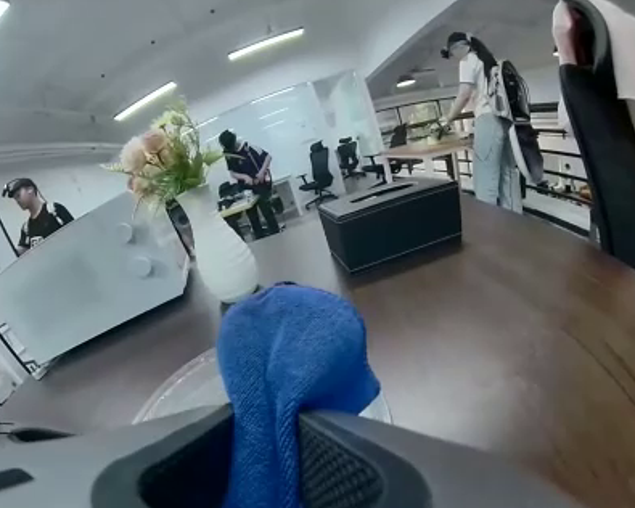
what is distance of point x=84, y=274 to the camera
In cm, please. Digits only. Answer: 35.2
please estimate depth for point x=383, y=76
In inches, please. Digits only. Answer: 178.8
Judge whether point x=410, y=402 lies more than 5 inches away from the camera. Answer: Yes.
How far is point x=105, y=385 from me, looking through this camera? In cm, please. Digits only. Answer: 25.2
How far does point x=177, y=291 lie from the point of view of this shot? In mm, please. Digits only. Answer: 457
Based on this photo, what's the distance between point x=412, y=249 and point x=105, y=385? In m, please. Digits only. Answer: 0.536
